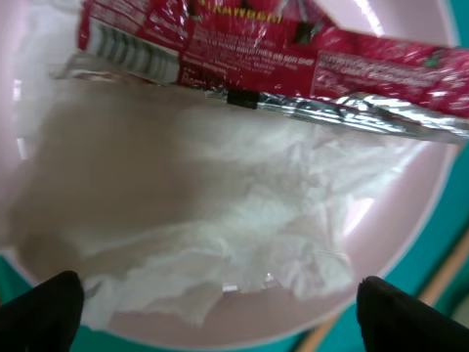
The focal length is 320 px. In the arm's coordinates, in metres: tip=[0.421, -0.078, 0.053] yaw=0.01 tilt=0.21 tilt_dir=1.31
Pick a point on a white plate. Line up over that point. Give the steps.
White plate: at (252, 318)
Going straight down, the gripper lands at: (213, 228)
Error right in the picture: about 0.020 m
Error up in the picture: about -0.048 m
Picture right, in the arm's axes = (cos(yaw), sin(yaw)) = (cos(0.01), sin(0.01)) = (1.000, 0.010)
Picture up, in the arm's axes = (-sin(yaw), cos(yaw)) = (-0.010, 1.000)
Move = error right * picture right + error up * picture up = 0.020 * (1.000, 0.010) + (-0.048) * (-0.010, 1.000) = (0.020, -0.048) m
Target = tip + move = (0.421, -0.078) + (0.020, -0.048) = (0.441, -0.126) m
Length of the move = sqrt(0.020^2 + (-0.048)^2) = 0.052 m
Lined up before moving (within 0.02 m)? 0.052 >= 0.02, so no
